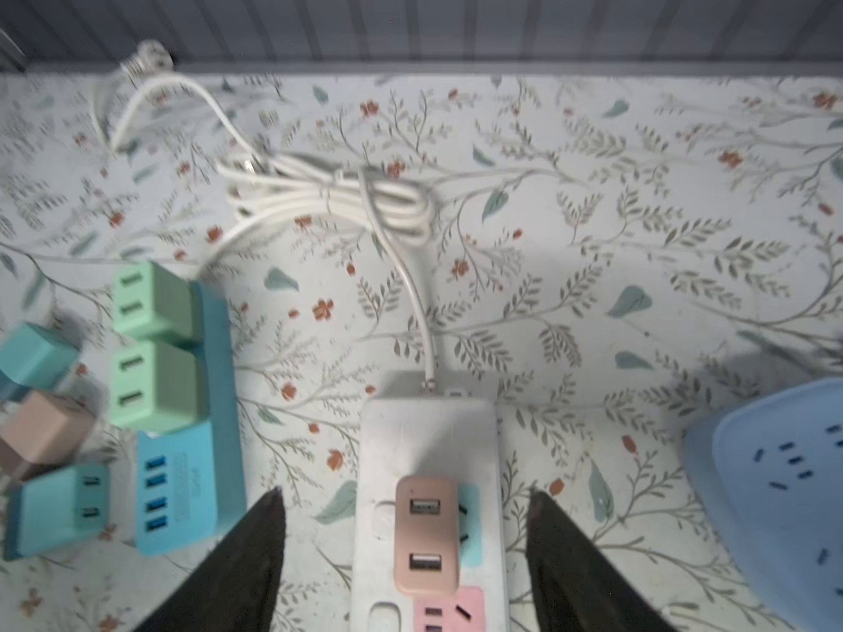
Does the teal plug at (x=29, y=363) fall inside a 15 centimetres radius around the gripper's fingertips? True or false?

False

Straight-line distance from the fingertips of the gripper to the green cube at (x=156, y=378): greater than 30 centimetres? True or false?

False

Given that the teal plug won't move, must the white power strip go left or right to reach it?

Left

